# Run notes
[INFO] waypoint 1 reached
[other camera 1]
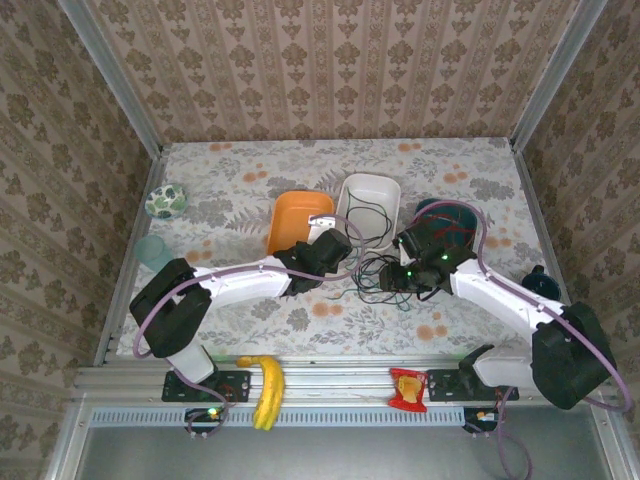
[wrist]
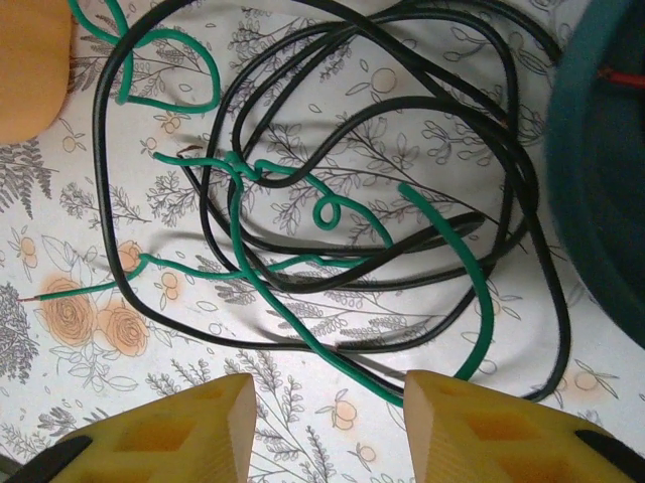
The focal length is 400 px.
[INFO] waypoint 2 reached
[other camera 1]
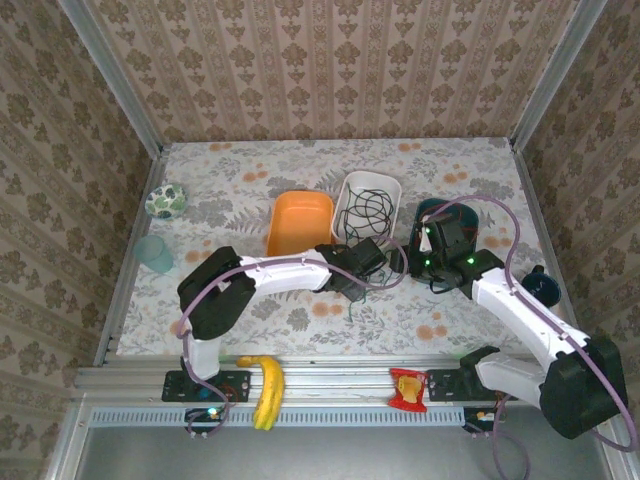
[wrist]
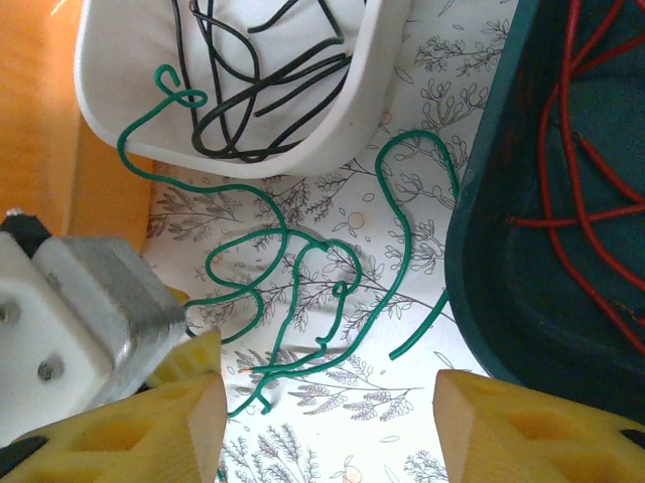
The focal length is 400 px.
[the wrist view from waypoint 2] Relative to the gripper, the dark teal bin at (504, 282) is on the right.
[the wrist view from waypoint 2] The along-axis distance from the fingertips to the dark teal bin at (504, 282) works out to 0.078 m.
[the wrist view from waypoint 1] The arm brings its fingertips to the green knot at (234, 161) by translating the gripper 0.038 m left, 0.033 m up and 0.092 m forward.
